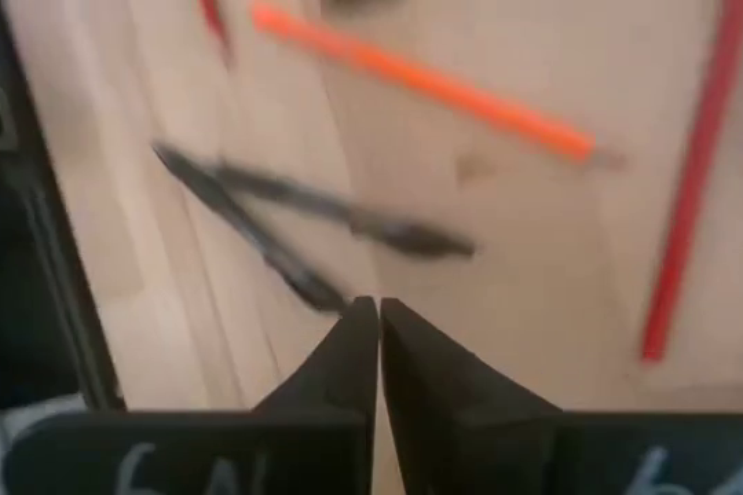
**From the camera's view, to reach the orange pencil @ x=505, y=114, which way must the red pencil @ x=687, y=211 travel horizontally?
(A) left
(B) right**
A

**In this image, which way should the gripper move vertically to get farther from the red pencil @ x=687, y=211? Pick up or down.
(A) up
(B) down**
B

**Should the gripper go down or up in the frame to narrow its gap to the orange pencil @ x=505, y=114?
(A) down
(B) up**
B

